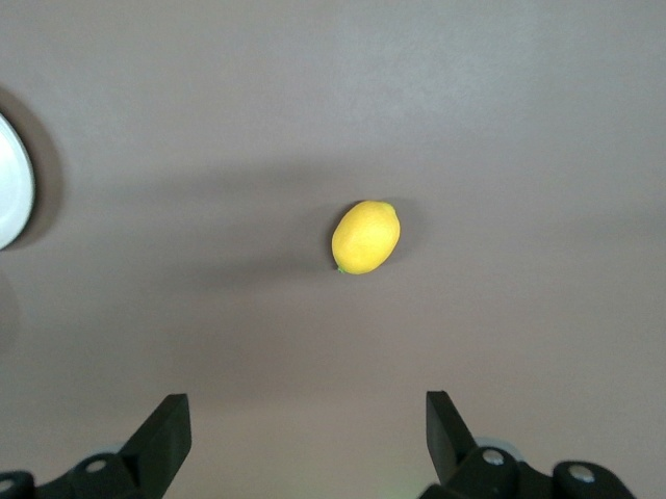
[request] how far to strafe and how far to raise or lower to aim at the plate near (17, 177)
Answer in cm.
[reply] 32.4 cm to the left, then 10.7 cm up
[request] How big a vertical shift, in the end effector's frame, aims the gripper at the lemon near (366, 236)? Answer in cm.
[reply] 4.7 cm up
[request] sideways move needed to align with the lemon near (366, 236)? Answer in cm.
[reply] 4.3 cm to the right
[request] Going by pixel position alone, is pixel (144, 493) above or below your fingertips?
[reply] below
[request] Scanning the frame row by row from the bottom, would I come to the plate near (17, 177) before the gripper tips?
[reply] no
